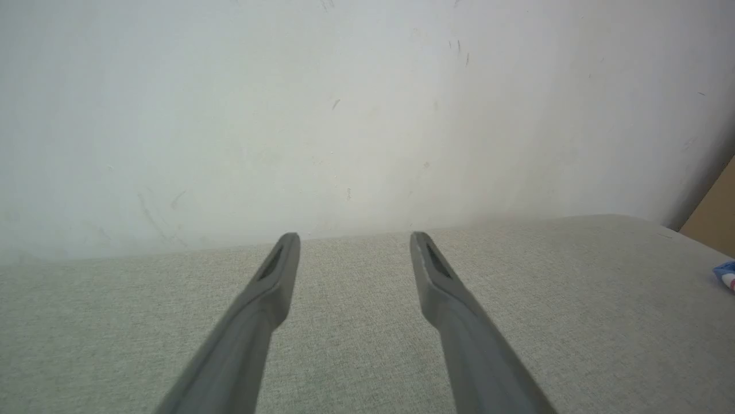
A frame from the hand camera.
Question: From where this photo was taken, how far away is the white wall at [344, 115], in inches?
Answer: 14.8

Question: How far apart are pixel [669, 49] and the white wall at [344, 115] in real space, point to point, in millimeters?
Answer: 649

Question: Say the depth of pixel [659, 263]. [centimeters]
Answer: 31.9

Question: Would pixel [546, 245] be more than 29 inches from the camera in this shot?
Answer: no

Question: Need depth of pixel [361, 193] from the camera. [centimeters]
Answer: 44.6

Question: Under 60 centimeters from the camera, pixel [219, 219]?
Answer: yes

